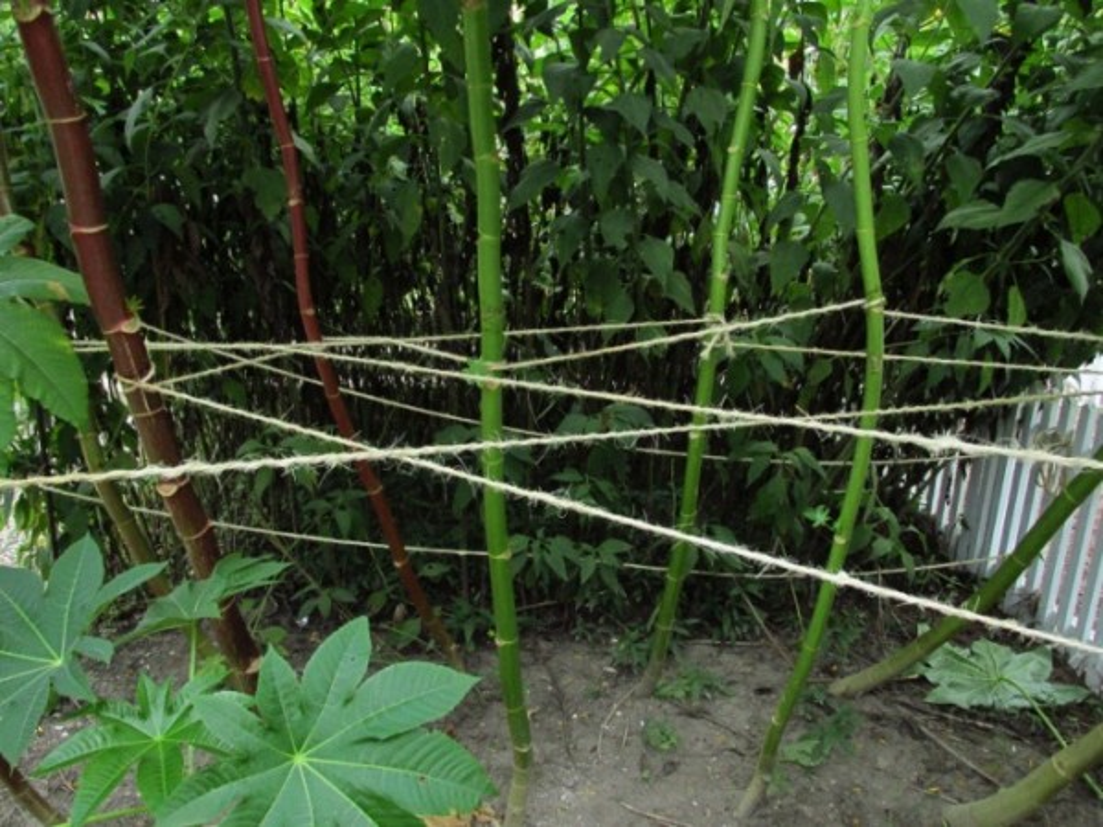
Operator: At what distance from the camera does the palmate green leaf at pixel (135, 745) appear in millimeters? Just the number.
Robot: 1004
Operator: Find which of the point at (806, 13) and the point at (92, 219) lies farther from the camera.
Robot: point at (806, 13)
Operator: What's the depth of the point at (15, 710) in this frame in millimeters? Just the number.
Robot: 1006
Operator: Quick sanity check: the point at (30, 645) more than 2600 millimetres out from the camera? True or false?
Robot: False.
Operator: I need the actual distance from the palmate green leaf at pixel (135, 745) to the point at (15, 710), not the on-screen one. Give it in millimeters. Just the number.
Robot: 128
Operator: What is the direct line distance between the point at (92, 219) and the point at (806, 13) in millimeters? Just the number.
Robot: 1057
